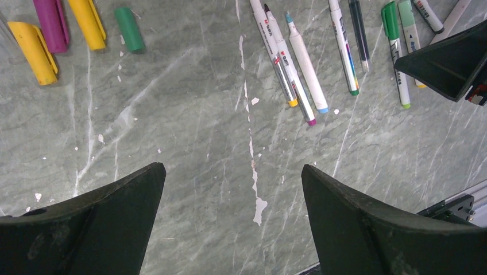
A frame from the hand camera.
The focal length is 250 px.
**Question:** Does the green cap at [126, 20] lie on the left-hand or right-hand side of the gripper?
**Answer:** Left, that's it.

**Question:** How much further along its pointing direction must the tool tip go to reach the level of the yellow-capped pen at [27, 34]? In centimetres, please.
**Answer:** The yellow-capped pen at [27, 34]: 7.5 centimeters.

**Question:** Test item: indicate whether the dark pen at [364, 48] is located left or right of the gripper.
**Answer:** The answer is right.

